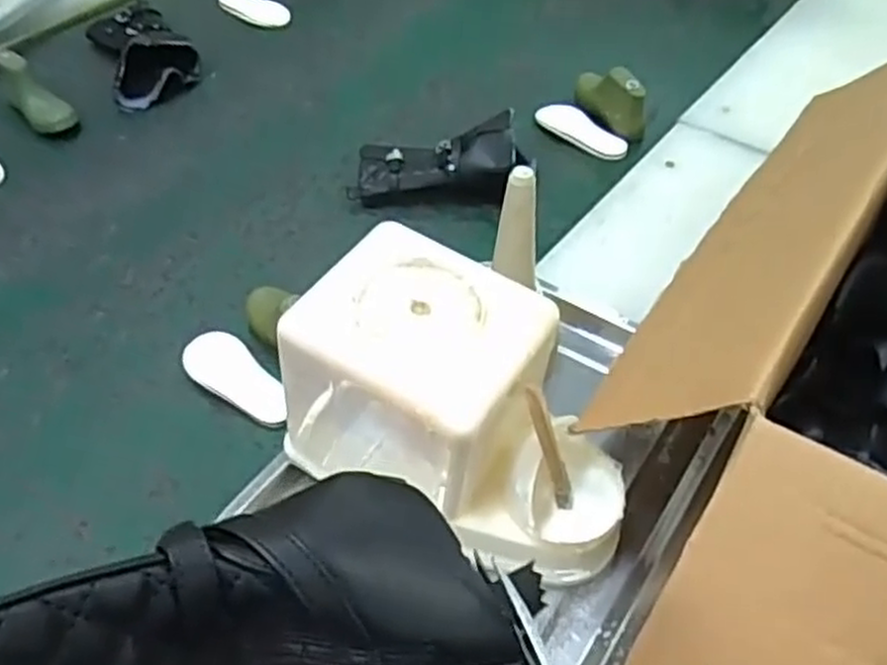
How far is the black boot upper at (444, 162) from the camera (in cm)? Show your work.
Edge pixels: (347, 197), (522, 152)
Physical size ≈ 21.3 cm
Apparent size = √((522 − 347)² + (197 − 152)²) = 181 px
Focal length ≈ 780 px
Depth = focal length × physical size / apparent size = 780 × 21.3 / 181 = 91.8 cm
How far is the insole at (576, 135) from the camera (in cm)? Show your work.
Edge pixels: (540, 107), (626, 155)
Physical size ≈ 12.8 cm
Apparent size = √((626 − 540)² + (155 − 107)²) = 98 px
Depth = focal length × physical size / apparent size = 780 × 12.8 / 98 = 101.9 cm
